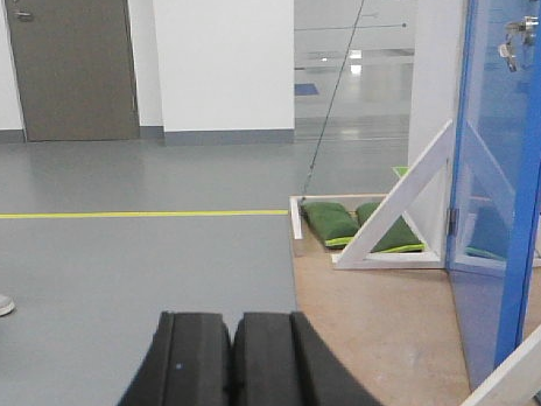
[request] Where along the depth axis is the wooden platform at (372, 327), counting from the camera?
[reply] 6.2 ft
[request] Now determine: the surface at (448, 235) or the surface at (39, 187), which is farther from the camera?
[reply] The surface at (39, 187)
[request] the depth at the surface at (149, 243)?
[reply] 8.5 ft
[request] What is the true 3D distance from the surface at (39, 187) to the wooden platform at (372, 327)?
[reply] 7.8 ft
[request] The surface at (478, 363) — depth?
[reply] 4.9 ft
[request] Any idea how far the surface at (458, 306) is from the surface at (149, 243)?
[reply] 4.4 ft
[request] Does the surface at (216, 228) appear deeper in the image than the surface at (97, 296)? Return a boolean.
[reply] True
